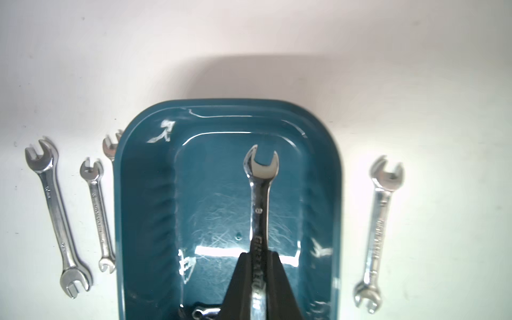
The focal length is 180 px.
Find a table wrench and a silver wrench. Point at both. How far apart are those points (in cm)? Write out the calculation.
Table wrench: pixel (91, 175), depth ~ 20.3 cm
Silver wrench: pixel (73, 275), depth ~ 21.3 cm
Gap in the image plane ~ 11.6 cm
Depth gap = 21.3 - 20.3 = 1.0 cm
Straight-line distance = sqrt(gap in the image plane**2 + depth gap**2) = sqrt(11.6**2 + 1.0**2) = 11.6 cm
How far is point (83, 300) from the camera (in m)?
0.216
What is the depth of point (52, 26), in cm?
19.5
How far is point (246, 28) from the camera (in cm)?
18.2
